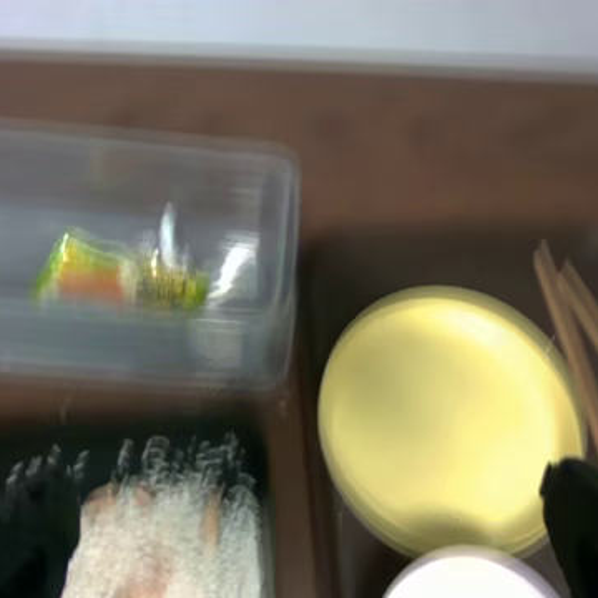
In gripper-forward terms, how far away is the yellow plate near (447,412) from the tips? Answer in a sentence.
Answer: The approach depth from the fingertips to the yellow plate near (447,412) is about 24.7 centimetres.
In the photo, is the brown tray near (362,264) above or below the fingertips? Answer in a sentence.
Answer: In the photo, the brown tray near (362,264) is above the fingertips.
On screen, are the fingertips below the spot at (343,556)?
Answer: No.
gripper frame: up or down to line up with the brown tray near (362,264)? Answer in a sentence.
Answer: In the gripper's own frame, the vertical direction toward the brown tray near (362,264) is down.
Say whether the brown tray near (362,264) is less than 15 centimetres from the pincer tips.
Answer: No
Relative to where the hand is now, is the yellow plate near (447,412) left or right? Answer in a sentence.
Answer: The yellow plate near (447,412) is positioned to the gripper's right.
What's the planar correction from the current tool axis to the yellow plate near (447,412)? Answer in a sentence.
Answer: The alignment correction needed for the yellow plate near (447,412) in the gripper frame is 10.3 centimetres right and 17.5 centimetres down.
